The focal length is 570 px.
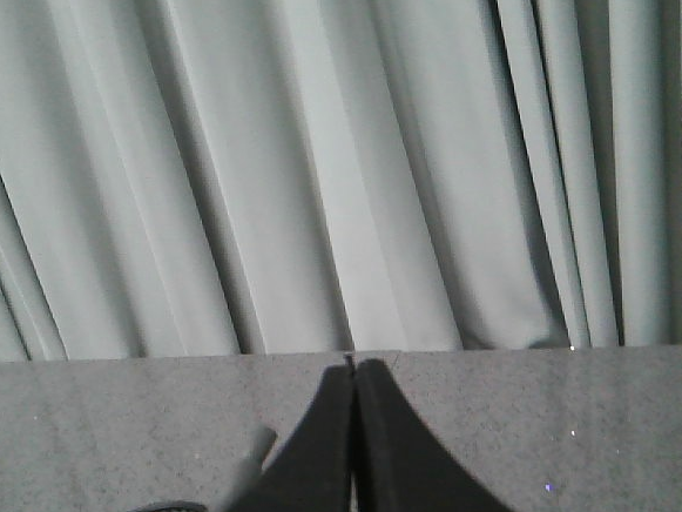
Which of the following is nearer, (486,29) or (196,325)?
(486,29)

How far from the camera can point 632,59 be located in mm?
523

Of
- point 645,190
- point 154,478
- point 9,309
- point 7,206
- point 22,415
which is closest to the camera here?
point 154,478

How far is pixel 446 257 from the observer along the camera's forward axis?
2.178 ft

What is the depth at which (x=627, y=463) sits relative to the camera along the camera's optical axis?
0.430m

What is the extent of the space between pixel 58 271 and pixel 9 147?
168mm

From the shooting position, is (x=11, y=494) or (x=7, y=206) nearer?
(x=11, y=494)

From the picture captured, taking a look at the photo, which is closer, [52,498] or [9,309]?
[52,498]

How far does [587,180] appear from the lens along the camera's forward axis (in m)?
0.575

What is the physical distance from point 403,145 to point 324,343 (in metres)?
0.265

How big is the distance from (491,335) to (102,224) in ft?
1.716

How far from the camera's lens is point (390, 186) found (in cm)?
61.6

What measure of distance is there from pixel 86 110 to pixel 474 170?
0.486 m

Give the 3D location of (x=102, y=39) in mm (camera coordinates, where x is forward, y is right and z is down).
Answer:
(648, -264, -240)

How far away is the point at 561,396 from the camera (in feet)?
1.719

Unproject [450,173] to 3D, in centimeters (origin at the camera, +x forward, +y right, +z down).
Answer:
(63.2, 12.1, -9.2)

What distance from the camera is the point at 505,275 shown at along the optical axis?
64.8 cm

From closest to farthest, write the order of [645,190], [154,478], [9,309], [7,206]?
[154,478]
[645,190]
[7,206]
[9,309]

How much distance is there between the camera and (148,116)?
674mm

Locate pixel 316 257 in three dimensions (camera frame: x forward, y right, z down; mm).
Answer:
(696, -30, 2)

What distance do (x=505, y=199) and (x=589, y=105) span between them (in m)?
0.123

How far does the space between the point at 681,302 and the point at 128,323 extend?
687mm

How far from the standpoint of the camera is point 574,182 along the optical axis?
1.893 feet
